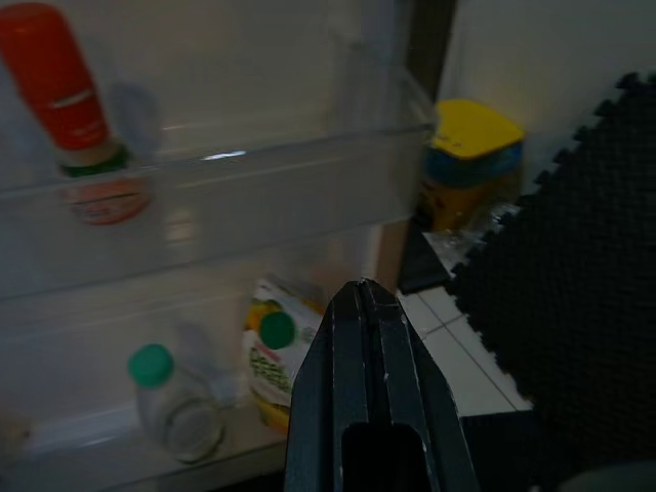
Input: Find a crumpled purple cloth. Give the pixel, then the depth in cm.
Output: crumpled purple cloth not found
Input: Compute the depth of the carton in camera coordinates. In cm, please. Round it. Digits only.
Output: 39
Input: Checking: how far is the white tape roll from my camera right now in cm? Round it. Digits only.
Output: not in view
